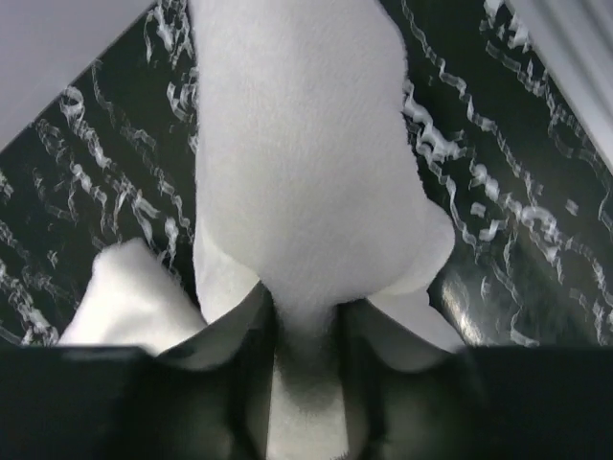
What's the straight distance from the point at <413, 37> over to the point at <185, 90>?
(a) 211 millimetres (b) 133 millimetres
a
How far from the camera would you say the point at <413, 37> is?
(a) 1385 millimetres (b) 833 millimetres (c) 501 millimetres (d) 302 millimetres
d
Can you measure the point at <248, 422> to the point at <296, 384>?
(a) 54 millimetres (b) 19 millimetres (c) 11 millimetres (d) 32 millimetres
a
